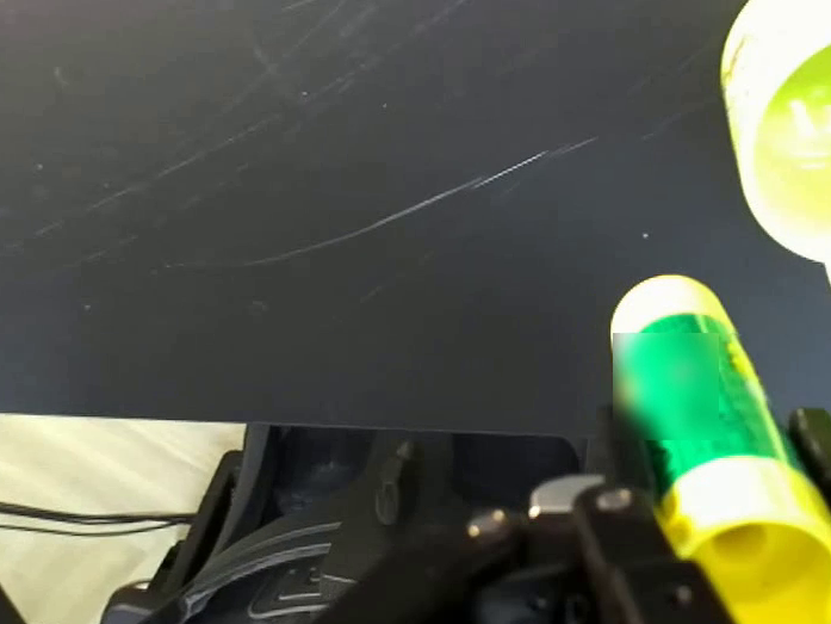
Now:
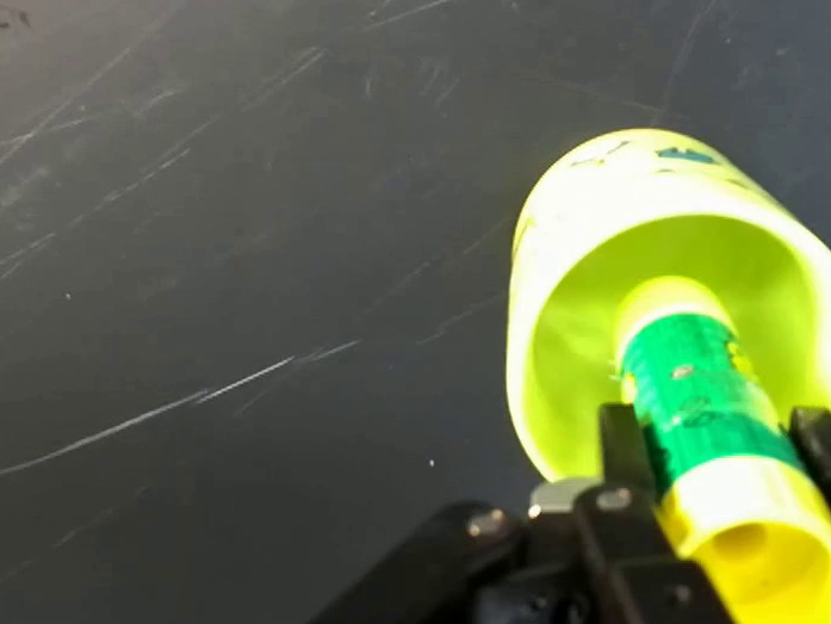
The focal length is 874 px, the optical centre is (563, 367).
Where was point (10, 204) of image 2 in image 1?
[347, 35]
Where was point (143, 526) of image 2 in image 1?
[428, 285]
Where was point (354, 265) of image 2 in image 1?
[597, 77]
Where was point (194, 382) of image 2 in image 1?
[472, 172]
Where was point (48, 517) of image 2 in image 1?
[361, 277]
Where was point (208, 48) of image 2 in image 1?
out of view
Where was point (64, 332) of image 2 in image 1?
[380, 134]
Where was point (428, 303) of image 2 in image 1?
[652, 108]
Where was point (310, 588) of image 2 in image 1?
[547, 335]
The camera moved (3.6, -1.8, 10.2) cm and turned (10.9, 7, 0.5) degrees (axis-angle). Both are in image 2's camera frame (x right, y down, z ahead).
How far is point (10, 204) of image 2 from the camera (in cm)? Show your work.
In image 1: (347, 35)
Lens distortion: small
Without the rotation = (347, 35) rotated by (-10.9, -7, -0.5) degrees = (242, 208)
Shift in x = 242 − 10 = 232 px
Pixels from centre = 242 − 563 = -321 px
Depth = (focal length × move right − pixels from centre × move ahead) ÷ shift = (874 × 3.6 − (-321) × 10.2) ÷ 232 = (3146.4 − (-3274.2)) ÷ 232 = 6420.6 ÷ 232 = 27.7 cm
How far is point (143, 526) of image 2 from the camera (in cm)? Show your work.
In image 1: (428, 285)
Lens distortion: small
Without the rotation = (428, 285) rotated by (-10.9, -7, -0.5) degrees = (316, 454)
Shift in x = 316 − 143 = 173 px
Pixels from centre = 316 − 563 = -247 px
Depth = (focal length × move right − pixels from centre × move ahead) ÷ shift = (874 × 3.6 − (-247) × 10.2) ÷ 173 = (3146.4 − (-2519.4)) ÷ 173 = 5665.8 ÷ 173 = 32.8 cm
